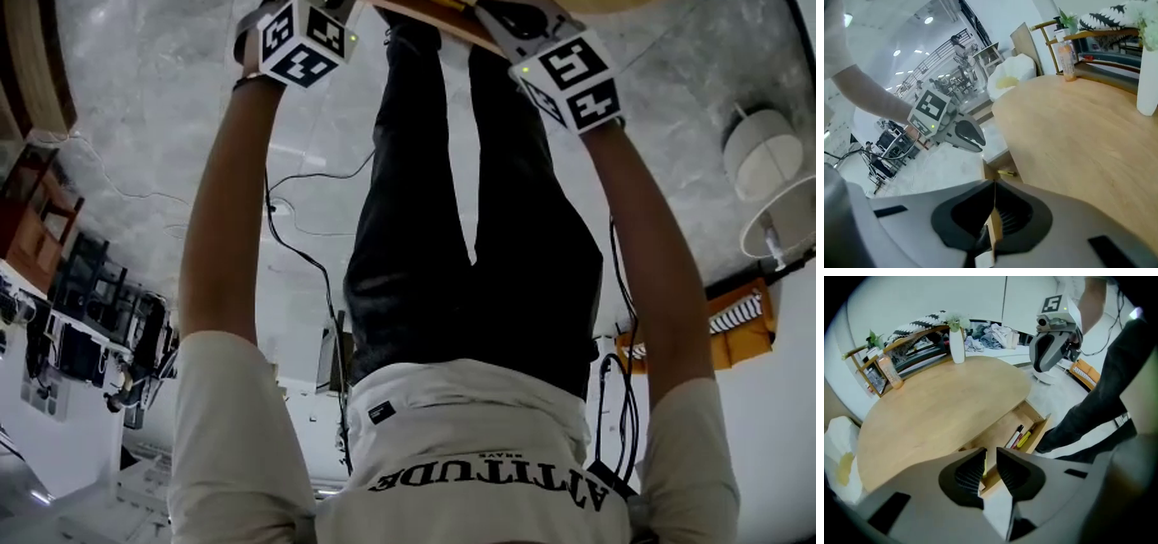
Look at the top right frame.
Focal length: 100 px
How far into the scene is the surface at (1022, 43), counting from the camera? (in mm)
1110 millimetres
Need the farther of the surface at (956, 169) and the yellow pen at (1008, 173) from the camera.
the surface at (956, 169)
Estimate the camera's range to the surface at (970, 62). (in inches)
84.4 inches
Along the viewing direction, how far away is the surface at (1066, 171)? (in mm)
180 millimetres
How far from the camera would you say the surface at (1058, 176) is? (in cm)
18.3 centimetres
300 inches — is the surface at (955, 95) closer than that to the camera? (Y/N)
Y
